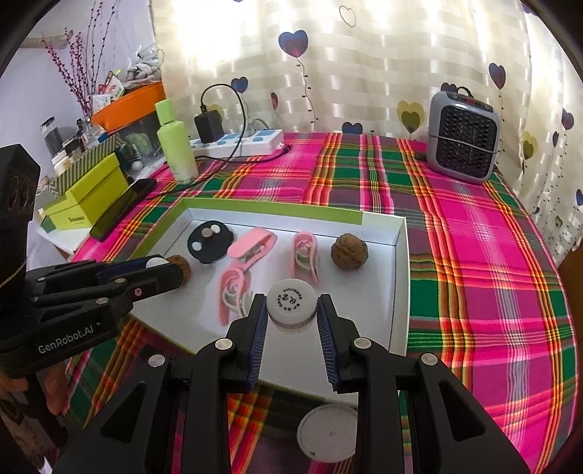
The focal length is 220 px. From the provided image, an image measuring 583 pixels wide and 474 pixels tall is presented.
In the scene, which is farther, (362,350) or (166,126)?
(166,126)

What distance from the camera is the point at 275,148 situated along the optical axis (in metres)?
0.388

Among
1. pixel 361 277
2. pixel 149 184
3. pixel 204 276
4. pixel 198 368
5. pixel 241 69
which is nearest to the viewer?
pixel 198 368

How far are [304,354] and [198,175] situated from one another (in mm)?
351

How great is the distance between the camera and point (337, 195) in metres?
0.261

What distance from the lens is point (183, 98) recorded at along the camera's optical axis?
1.519 feet

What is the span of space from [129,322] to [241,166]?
0.293 meters

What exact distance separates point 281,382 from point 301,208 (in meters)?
0.144

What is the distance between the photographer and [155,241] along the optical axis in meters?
0.213

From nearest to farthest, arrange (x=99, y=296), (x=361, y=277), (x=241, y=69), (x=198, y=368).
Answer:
(x=198, y=368), (x=99, y=296), (x=361, y=277), (x=241, y=69)

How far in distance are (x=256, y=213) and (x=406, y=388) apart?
0.196m

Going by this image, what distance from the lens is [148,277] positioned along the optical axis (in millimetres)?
120

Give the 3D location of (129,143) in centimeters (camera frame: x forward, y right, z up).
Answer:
(44.5, -43.2, 27.3)

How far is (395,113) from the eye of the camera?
1.294 ft

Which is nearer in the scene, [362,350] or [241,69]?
[362,350]

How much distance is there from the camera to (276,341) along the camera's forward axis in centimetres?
15.1

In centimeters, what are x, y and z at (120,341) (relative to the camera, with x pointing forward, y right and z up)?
(15.7, -16.5, -9.4)

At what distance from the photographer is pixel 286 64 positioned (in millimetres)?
361

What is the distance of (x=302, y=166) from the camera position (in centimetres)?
33.0

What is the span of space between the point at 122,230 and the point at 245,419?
0.321 metres

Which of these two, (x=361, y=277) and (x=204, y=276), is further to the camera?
(x=204, y=276)

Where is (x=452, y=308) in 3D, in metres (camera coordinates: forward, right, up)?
(0.142, 0.132, -0.051)

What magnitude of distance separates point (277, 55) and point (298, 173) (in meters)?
0.299
